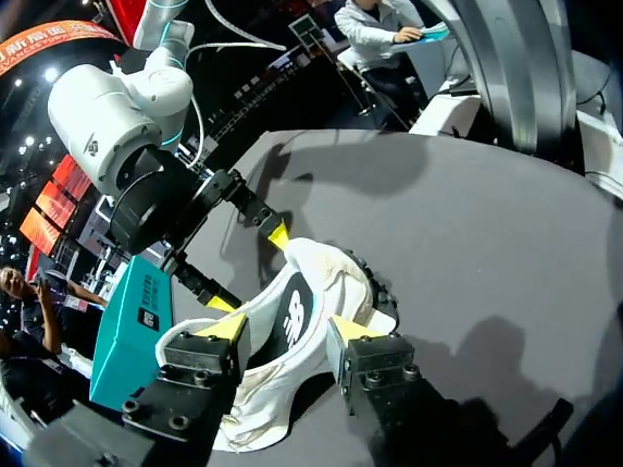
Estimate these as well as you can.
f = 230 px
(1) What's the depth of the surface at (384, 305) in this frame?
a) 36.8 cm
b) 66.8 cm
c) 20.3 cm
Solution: c
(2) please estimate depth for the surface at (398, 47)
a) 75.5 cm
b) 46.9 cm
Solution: a
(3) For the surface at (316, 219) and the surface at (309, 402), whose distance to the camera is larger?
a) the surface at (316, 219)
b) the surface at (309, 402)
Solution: a
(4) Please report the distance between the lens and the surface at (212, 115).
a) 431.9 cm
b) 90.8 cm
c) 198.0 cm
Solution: c
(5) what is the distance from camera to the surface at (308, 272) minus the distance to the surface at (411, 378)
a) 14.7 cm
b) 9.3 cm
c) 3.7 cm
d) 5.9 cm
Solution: b
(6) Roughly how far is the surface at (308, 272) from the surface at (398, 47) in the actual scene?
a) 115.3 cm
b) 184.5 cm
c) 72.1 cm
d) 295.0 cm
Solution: a
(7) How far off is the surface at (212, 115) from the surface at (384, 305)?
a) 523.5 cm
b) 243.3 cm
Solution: b
